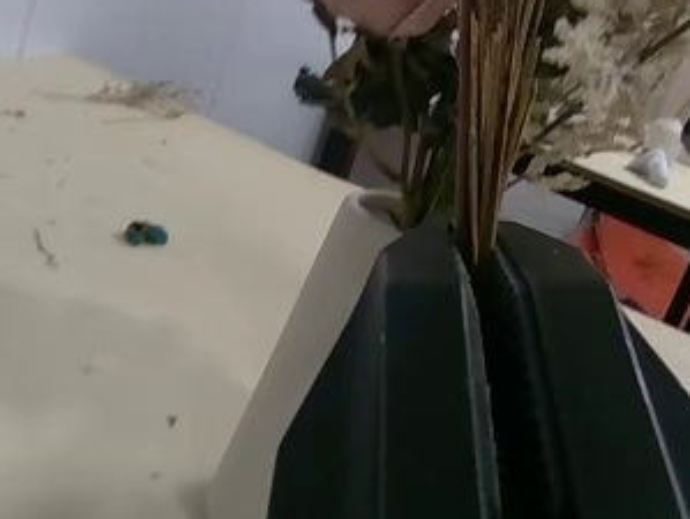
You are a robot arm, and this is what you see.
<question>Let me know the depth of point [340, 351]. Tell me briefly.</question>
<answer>Roughly 74 millimeters from the viewpoint.</answer>
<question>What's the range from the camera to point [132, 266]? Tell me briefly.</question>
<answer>The depth is 582 millimeters.</answer>
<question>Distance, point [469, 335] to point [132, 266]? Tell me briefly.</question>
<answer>approx 530 millimeters</answer>
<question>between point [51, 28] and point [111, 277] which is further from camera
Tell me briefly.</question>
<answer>That would be point [51, 28].</answer>
